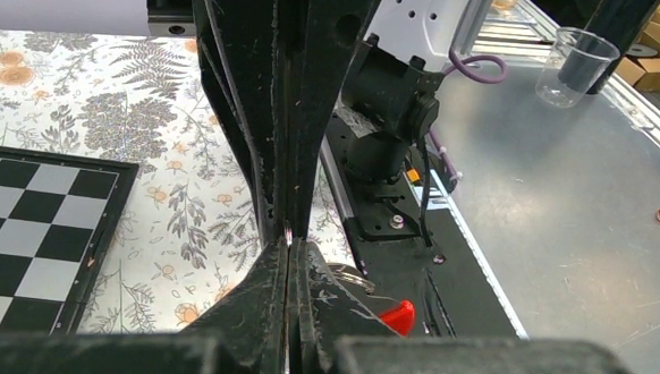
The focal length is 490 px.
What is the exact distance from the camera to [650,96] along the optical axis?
2867 mm

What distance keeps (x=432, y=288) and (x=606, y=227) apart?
0.251 metres

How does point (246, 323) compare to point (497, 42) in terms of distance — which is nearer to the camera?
point (246, 323)

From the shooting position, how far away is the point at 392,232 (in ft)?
1.568

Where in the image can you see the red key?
[397,313]

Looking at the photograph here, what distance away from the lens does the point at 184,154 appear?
51.2 centimetres

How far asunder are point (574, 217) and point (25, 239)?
552 mm

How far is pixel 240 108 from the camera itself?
13.4 cm

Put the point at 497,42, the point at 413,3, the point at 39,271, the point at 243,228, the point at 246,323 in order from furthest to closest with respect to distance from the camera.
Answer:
1. the point at 497,42
2. the point at 243,228
3. the point at 413,3
4. the point at 39,271
5. the point at 246,323

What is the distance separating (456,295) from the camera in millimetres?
446

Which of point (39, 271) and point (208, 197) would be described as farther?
point (208, 197)

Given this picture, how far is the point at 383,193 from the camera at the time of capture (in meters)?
0.514

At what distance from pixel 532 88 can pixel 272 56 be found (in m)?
0.736

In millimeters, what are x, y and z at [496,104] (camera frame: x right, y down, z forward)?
(238, -118, 717)

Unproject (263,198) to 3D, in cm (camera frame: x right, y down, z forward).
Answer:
(-2.0, 0.4, 14.8)

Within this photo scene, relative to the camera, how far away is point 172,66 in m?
0.630

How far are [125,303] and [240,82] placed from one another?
0.306 metres

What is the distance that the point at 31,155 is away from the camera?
44.1 cm
